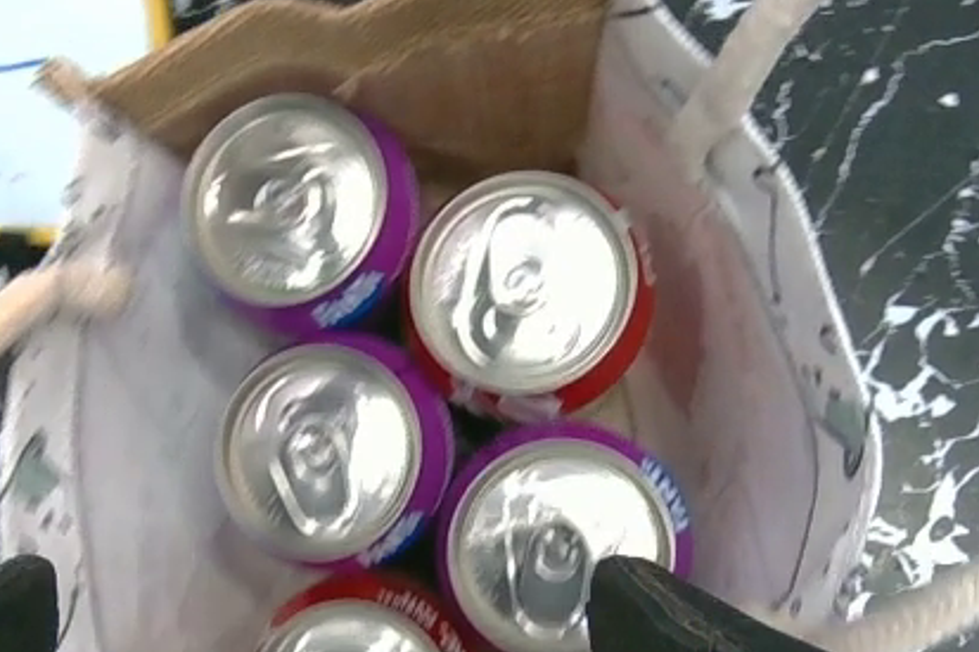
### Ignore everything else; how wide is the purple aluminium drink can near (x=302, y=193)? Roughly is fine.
62 millimeters.

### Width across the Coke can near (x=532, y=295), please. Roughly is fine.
61 millimeters.

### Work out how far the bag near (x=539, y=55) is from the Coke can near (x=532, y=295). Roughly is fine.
58 millimeters.

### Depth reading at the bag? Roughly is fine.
226 millimeters.

